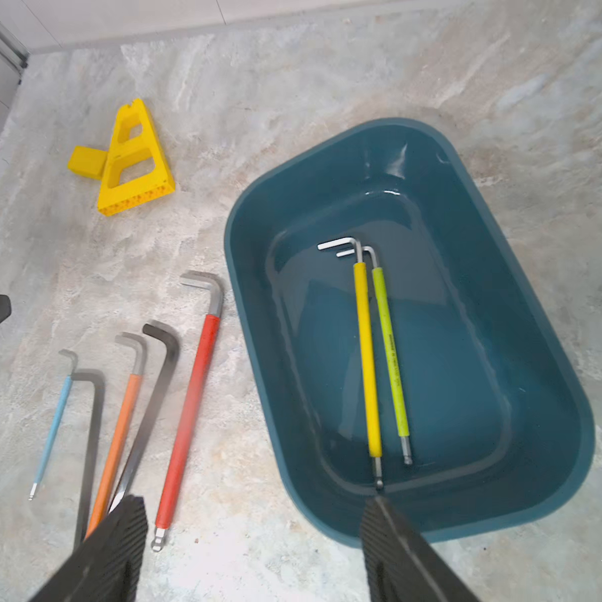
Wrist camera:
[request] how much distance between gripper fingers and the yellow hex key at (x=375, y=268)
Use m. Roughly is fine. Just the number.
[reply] 0.22
